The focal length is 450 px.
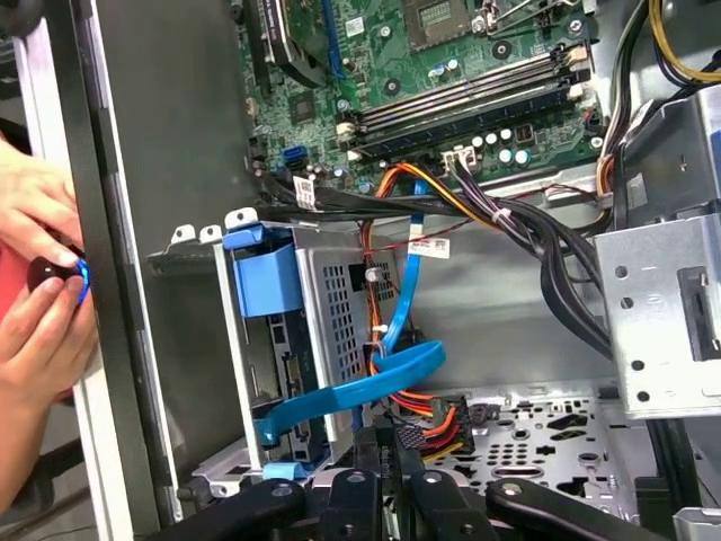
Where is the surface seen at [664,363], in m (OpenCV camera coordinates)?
(0.096, 0.028, 0.138)

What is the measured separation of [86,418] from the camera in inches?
18.93

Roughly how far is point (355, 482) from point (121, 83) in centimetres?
22.1

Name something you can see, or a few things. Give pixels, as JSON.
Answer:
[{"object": "flat blue cable", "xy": [361, 389]}, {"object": "orange-and-black cable plug", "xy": [452, 419]}]

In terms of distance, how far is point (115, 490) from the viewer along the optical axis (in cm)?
46.8

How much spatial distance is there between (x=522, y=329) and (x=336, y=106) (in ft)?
0.69

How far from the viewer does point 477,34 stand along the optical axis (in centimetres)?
29.2

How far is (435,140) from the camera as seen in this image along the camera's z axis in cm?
29.5

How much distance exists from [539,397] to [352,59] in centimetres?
27.3

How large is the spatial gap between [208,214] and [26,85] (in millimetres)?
381

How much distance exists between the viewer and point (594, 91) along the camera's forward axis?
0.27 meters

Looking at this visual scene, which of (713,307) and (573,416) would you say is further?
(573,416)

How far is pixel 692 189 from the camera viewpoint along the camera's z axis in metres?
0.15

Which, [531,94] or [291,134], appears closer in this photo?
[531,94]

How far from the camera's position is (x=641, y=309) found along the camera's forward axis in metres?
0.14

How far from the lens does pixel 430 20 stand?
0.30 m

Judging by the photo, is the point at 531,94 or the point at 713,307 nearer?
the point at 713,307

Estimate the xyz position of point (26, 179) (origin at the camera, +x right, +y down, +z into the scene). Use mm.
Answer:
(-316, -91, 421)
